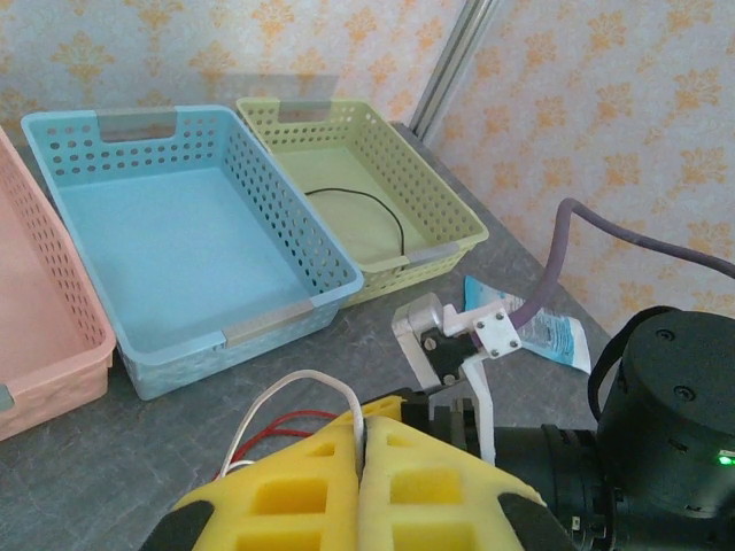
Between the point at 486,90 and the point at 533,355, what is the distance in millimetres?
464

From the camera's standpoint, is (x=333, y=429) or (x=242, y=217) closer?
(x=333, y=429)

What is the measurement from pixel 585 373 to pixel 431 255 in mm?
268

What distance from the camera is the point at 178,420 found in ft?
1.197

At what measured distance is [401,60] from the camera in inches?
29.11

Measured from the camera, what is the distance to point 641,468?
0.576ft

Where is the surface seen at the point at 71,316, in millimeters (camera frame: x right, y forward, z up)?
(-244, 377, -33)

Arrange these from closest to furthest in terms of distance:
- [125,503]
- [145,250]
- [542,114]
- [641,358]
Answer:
1. [641,358]
2. [125,503]
3. [145,250]
4. [542,114]

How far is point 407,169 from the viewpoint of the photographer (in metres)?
0.627

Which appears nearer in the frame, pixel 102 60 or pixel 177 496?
pixel 177 496

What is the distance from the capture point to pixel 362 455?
0.076 metres

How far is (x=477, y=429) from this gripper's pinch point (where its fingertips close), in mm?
144

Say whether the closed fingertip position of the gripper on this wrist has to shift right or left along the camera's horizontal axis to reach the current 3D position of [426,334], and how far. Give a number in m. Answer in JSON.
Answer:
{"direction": "right", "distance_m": 0.028}

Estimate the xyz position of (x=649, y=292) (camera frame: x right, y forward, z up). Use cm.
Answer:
(41.3, 64.3, -2.2)

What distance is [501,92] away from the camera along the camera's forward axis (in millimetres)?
746

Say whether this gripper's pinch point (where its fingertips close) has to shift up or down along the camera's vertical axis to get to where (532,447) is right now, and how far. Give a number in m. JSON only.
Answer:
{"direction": "down", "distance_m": 0.048}

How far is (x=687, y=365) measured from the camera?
0.165m

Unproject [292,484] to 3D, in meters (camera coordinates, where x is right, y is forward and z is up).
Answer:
(-0.011, 0.071, -0.033)

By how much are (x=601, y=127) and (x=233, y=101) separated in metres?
0.520

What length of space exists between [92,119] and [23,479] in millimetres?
328

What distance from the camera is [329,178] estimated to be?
0.642 meters

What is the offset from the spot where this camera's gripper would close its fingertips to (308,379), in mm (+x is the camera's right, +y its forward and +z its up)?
(-52, 336, -63)

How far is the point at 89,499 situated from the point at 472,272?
1.605 feet

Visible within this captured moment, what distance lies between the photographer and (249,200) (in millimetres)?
540

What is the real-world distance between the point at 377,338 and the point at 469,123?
1.631 ft

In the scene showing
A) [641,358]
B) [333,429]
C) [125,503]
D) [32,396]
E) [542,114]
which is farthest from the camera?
[542,114]
